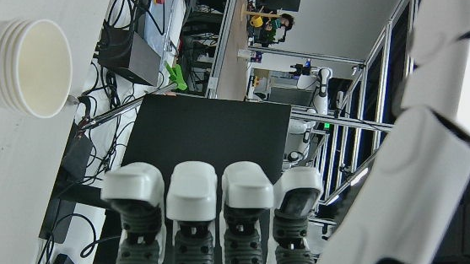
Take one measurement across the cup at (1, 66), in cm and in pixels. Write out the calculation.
True size ≈ 6.3 cm
Edge pixels: (1, 21), (1, 105)
Size in the image = 105 - 21 = 84 px
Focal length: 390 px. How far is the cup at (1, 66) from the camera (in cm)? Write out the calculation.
Distance from the camera = focal length * true size / size in the image = 390 * 6.3 / 84 = 29.2 cm
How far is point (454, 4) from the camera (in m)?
0.088
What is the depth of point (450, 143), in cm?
8.0
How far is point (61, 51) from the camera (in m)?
0.339
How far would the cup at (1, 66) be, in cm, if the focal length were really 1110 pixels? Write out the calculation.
Distance from the camera = focal length * true size / size in the image = 1110 * 6.3 / 84 = 83.2 cm
